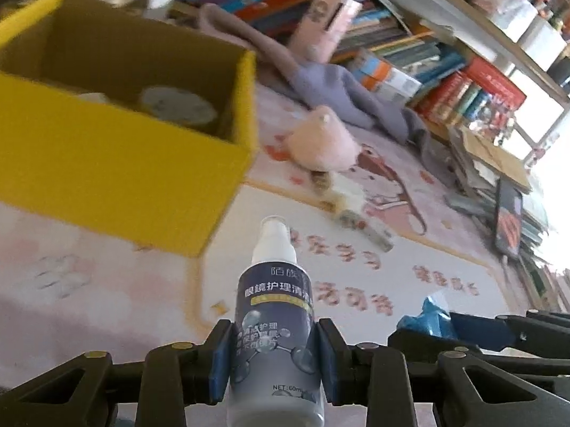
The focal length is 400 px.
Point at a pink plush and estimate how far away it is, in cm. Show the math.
Position in the image: (319, 144)
Edge pixels: (302, 122), (341, 170)
Size in the image = √((341 − 302)² + (170 − 122)²) = 62 px
Actual size ≈ 8.3 cm
Depth = focal length × actual size ÷ size in the image = 400 × 8.3 ÷ 62 = 53.5 cm
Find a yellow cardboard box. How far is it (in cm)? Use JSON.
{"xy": [118, 171], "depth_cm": 26.1}
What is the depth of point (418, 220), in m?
0.59
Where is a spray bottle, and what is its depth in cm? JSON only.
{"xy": [275, 377], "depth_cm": 11.6}
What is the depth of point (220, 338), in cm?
11.9
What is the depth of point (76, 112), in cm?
22.4
